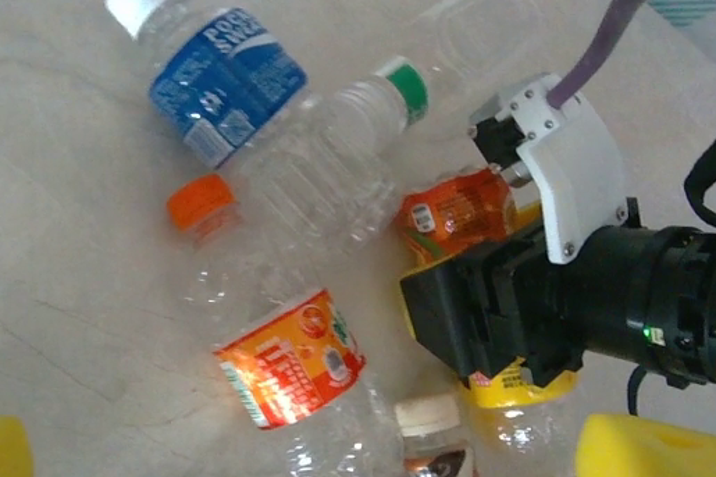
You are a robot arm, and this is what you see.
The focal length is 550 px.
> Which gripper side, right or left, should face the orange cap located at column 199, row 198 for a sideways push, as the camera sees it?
Left
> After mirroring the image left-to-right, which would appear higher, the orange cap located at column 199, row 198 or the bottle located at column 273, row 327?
The orange cap
